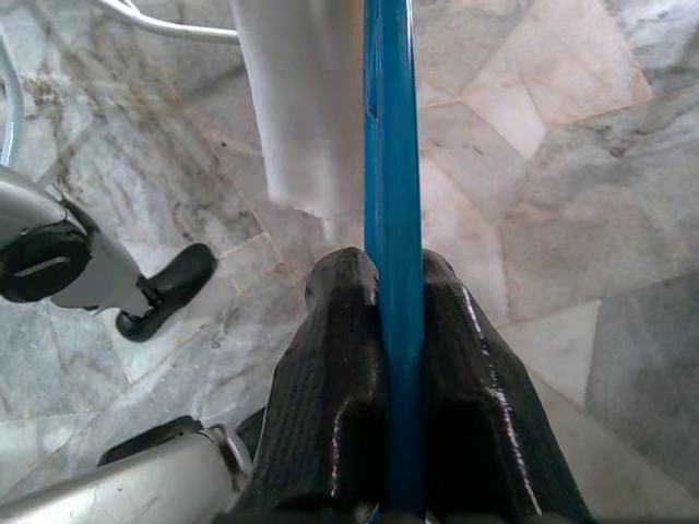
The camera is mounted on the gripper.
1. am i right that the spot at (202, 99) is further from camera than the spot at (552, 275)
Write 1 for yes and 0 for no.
1
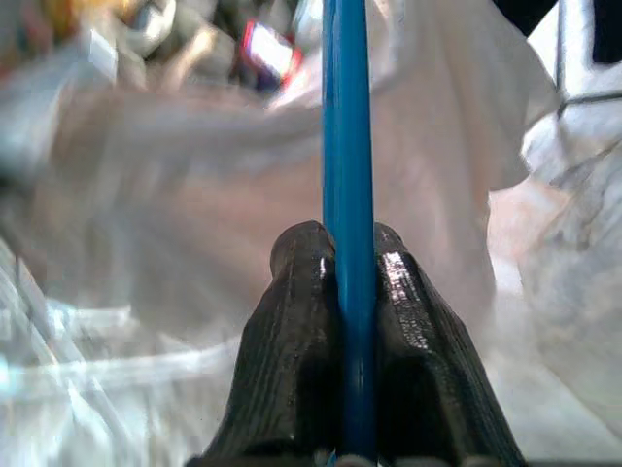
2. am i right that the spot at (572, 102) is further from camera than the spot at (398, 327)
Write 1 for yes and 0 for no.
1
